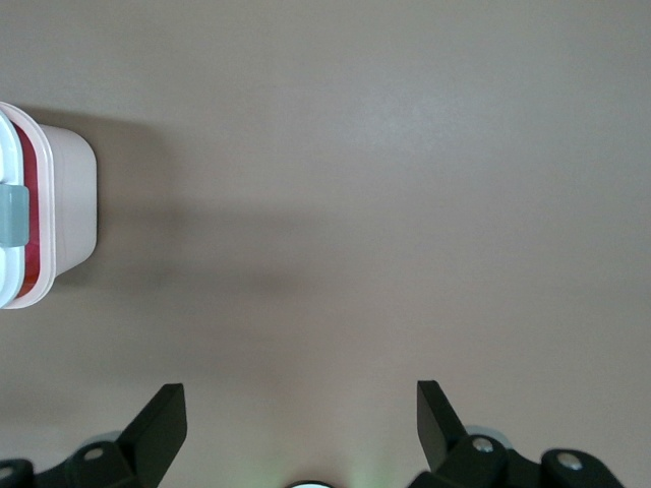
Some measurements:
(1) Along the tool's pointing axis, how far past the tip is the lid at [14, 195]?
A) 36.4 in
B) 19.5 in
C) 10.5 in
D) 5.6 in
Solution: C) 10.5 in
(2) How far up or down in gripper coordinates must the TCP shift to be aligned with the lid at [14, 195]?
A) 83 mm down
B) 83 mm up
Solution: B) 83 mm up
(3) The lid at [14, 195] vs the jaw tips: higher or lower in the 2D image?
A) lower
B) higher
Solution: B) higher
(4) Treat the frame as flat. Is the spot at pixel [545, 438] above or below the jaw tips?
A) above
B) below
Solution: B) below
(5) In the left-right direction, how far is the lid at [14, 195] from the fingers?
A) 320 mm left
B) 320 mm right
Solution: A) 320 mm left
